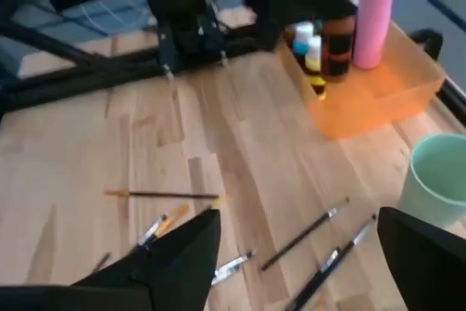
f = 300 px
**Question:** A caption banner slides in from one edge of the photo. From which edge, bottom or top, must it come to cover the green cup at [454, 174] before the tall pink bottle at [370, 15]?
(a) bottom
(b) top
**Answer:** a

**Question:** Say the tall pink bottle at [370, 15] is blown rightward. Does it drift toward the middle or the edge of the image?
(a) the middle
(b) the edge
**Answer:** b

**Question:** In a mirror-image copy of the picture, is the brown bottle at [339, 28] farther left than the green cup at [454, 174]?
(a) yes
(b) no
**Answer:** b

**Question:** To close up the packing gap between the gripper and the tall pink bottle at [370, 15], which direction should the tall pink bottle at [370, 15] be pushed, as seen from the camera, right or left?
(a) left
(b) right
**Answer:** a

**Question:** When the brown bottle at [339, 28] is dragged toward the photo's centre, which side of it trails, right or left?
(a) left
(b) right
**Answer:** b

